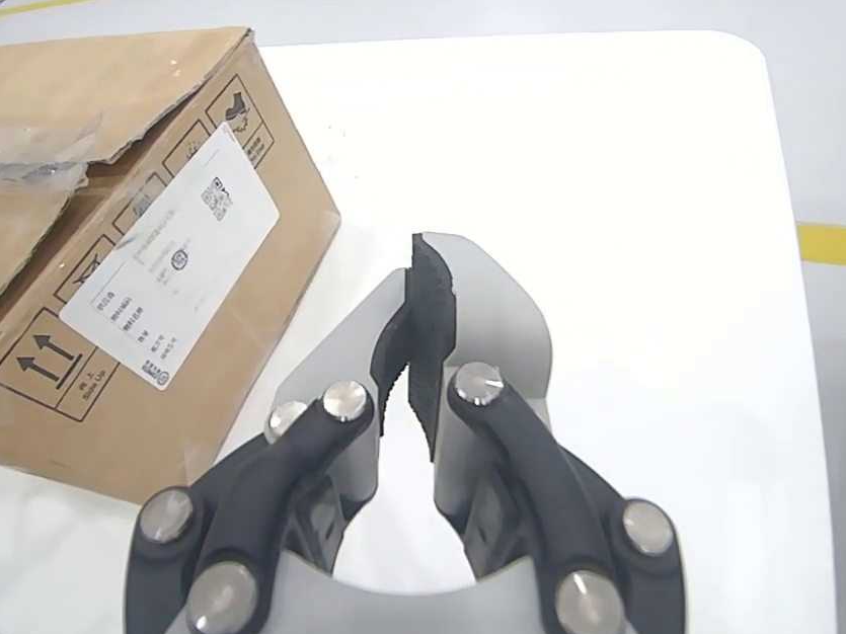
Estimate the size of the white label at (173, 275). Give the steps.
Real size ≈ 12.6 cm
Edges: (109, 353), (258, 175)
Size in pixels = √((258 - 109)² + (353 - 175)²) = 232 px
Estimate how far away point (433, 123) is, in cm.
44.1
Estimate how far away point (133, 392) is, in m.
0.240
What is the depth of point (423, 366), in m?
0.117
